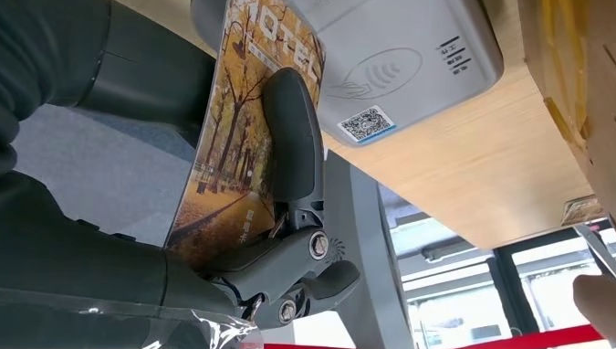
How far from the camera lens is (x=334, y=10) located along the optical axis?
135mm

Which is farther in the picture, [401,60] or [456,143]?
[456,143]

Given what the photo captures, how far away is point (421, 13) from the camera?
5.53 inches

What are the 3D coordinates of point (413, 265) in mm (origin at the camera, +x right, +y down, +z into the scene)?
(852, 735, 3220)

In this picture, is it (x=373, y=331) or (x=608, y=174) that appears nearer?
(x=608, y=174)

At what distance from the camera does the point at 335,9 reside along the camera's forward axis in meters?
0.134

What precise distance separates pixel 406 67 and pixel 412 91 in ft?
0.055

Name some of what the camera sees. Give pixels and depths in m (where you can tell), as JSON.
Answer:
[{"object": "reader", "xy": [379, 39], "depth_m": 0.148}, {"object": "card", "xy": [245, 131]}]

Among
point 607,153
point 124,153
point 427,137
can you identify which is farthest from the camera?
point 124,153

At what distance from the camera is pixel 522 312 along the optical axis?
3.063 m

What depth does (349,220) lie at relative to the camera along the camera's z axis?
4.100 ft

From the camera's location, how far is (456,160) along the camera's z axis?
1.001 feet

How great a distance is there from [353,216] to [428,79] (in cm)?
108.8

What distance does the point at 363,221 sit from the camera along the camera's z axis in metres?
1.261

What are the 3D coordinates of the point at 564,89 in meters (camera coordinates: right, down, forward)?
(0.102, -0.034, 0.160)

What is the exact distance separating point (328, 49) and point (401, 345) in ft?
3.765

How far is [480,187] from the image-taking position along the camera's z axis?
13.97 inches

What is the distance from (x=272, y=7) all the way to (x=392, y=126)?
96mm
